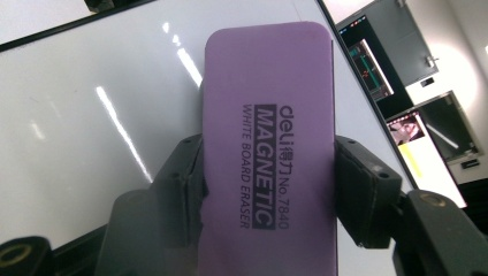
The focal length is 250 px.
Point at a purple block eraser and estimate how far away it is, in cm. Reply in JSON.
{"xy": [268, 236], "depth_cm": 8.5}
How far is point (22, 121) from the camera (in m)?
0.11
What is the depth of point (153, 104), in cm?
11.9
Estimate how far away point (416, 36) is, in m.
2.96
